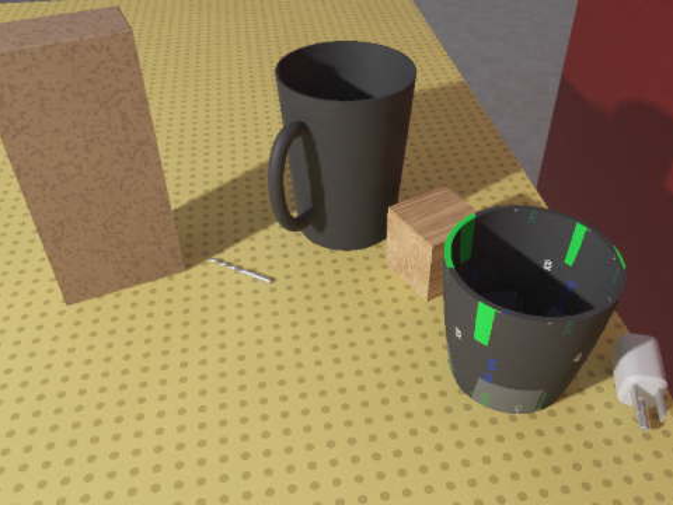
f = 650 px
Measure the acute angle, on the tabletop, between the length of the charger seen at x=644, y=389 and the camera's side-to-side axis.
Roughly 78°

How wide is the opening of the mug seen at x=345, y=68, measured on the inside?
Roughly 8.7cm

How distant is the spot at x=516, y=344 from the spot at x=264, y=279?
Roughly 18.9cm

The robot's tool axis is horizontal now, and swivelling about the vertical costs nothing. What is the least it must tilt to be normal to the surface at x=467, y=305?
Roughly 3°

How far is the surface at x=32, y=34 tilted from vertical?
Roughly 90°

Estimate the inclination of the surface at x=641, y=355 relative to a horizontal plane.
Roughly 2°

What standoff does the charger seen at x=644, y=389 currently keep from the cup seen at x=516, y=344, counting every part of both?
Roughly 2.1cm

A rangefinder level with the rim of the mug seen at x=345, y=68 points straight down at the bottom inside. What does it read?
Roughly 11.8cm

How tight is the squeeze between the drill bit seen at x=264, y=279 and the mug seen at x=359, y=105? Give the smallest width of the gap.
Roughly 3.4cm

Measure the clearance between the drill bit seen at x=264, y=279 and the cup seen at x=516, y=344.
Roughly 12.6cm

